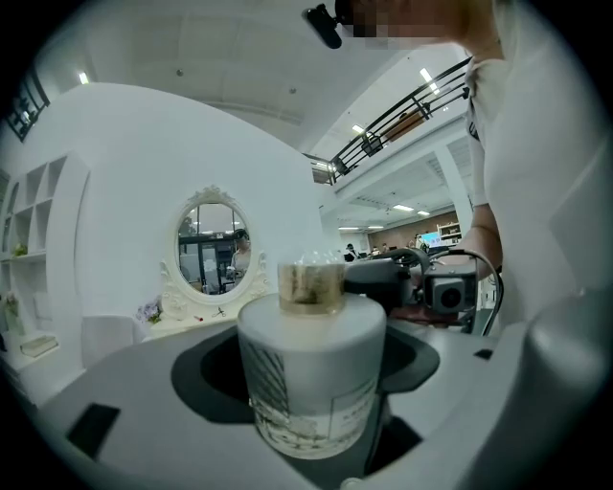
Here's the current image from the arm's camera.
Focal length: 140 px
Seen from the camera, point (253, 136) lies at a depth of 969 millimetres.
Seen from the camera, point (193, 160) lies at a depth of 698 millimetres.
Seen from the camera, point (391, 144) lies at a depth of 2005 millimetres.
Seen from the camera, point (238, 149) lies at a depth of 876 millimetres.
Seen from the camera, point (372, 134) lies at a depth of 2570 millimetres.
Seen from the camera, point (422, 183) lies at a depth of 2737 millimetres.
